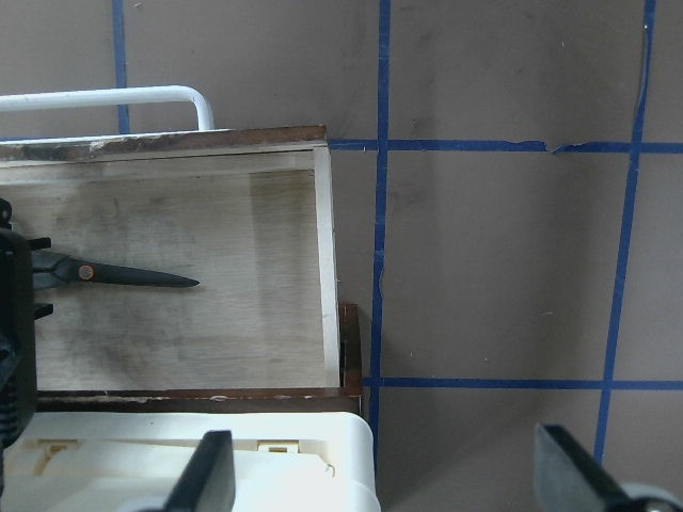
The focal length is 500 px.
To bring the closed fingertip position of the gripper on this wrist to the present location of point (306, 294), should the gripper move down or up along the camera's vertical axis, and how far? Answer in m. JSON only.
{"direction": "up", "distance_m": 0.031}

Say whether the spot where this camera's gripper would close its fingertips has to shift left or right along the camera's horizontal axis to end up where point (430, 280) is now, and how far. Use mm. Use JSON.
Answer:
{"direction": "right", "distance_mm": 73}

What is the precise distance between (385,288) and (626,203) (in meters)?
0.24

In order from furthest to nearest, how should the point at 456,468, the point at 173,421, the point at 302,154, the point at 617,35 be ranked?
the point at 456,468
the point at 617,35
the point at 302,154
the point at 173,421

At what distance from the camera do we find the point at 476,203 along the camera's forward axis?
470 millimetres

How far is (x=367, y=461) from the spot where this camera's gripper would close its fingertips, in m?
0.12

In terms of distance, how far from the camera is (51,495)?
23.6 cm

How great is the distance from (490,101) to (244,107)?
22.5cm

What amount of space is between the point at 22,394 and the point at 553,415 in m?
0.47

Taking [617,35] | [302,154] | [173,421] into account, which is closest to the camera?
[173,421]

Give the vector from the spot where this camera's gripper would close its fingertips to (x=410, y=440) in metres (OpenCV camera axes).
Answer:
(0.058, 0.132, 0.356)

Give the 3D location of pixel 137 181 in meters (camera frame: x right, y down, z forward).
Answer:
(-0.148, -0.055, 0.356)

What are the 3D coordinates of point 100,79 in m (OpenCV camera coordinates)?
(-0.223, -0.165, 0.456)

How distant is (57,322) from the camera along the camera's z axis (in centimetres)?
36.7

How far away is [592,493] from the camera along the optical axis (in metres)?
0.11

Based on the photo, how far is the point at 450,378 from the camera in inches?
19.81

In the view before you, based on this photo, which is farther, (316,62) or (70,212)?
(316,62)

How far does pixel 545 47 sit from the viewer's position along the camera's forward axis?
444 mm

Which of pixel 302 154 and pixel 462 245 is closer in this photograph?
pixel 302 154

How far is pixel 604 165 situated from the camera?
0.46m

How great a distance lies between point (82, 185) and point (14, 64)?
19.8 cm

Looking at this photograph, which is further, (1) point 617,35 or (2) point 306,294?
(1) point 617,35

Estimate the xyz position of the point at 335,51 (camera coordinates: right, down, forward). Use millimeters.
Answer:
(-7, -187, 448)

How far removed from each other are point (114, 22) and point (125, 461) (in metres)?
0.38

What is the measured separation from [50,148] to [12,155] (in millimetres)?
22

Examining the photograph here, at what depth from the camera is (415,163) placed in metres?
0.47

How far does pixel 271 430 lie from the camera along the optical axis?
27.4 centimetres
